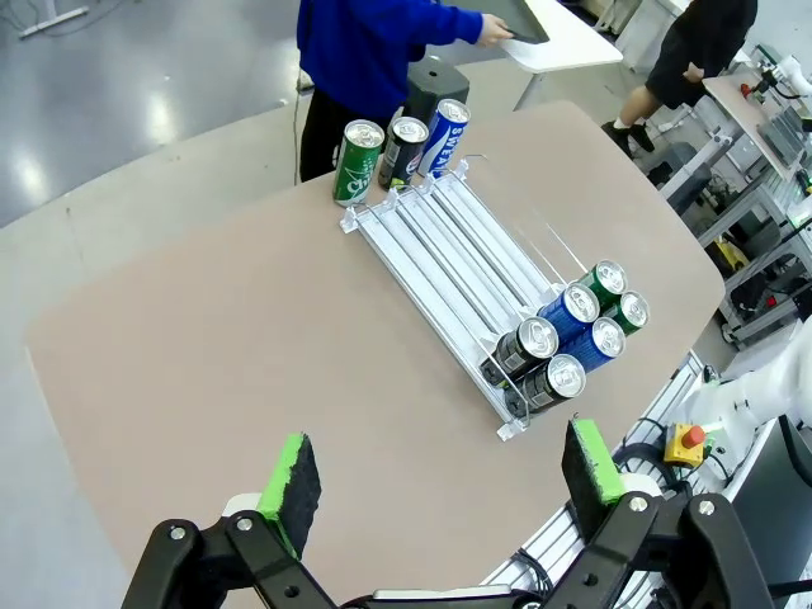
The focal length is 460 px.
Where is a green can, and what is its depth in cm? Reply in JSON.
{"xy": [362, 142], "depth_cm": 56.0}
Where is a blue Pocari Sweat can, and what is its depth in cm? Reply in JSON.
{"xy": [602, 343], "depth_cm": 51.1}
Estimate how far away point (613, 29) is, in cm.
307.4
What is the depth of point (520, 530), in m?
0.536
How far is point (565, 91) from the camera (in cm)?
254.3
